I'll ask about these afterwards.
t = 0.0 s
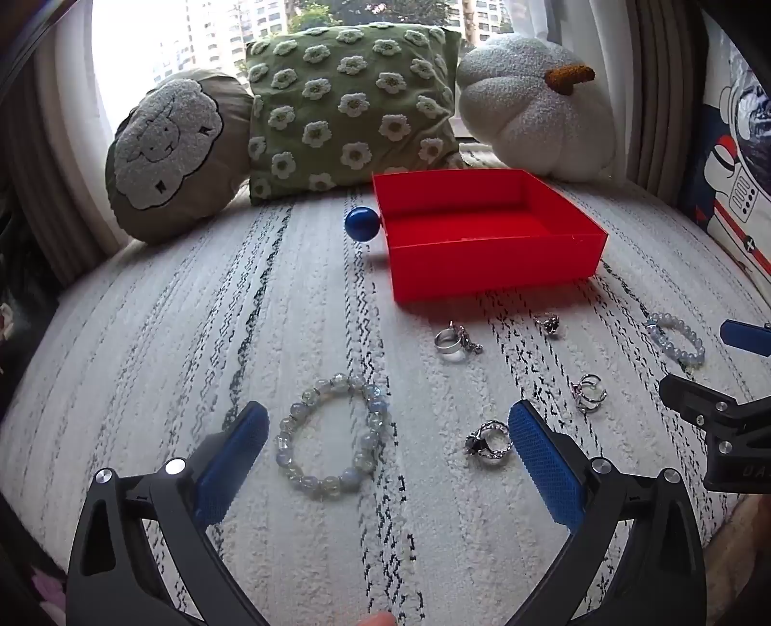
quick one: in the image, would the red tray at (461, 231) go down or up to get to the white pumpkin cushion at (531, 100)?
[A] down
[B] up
B
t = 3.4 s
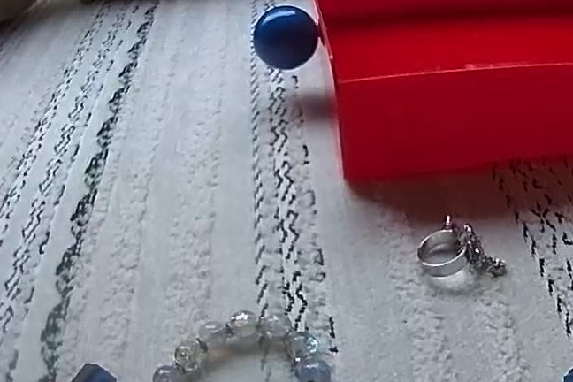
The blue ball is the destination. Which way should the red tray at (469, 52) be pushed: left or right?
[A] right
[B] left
B
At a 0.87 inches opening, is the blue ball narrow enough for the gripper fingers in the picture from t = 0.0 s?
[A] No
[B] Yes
A
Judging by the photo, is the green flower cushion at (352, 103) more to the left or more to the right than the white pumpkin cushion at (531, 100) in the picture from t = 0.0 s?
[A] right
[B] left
B
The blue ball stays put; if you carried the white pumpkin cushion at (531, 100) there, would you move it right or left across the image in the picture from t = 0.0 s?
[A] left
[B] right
A
